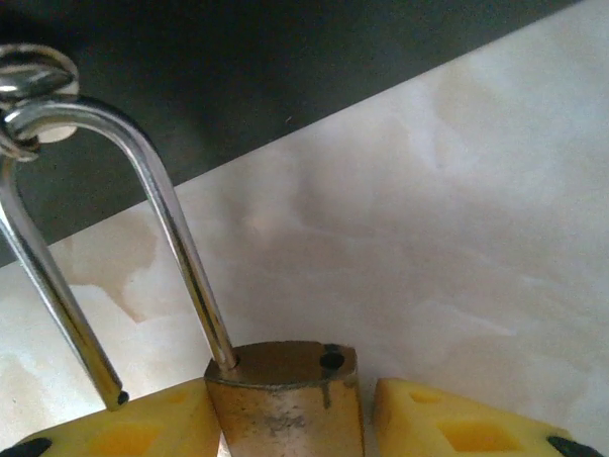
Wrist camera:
1. How far do the arm's fingertips sit from the gold padlock near x=289, y=408? In centimeters, please. Tell me briefly.
1.7 centimeters in a straight line.
2. How far do the arm's fingertips sit from the shackle? In centimeters, please. Tell me briefly.
7.7 centimeters in a straight line.
